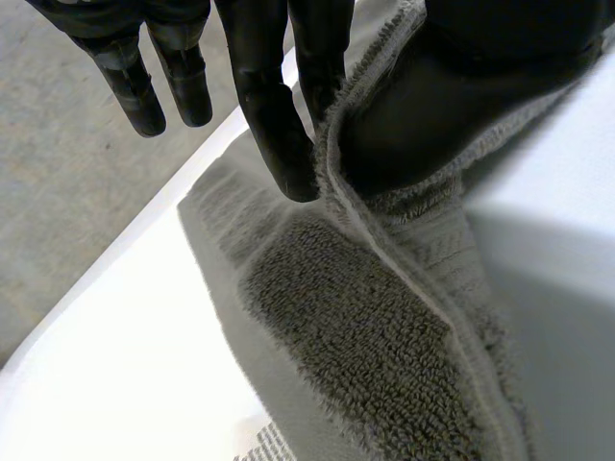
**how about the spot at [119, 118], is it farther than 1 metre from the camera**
no

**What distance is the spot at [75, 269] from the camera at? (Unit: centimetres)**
59 centimetres

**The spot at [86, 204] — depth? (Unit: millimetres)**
578 millimetres

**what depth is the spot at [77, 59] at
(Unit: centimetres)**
53 centimetres

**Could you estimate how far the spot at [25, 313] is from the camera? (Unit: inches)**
22 inches

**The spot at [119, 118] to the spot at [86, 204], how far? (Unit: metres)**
0.14 metres

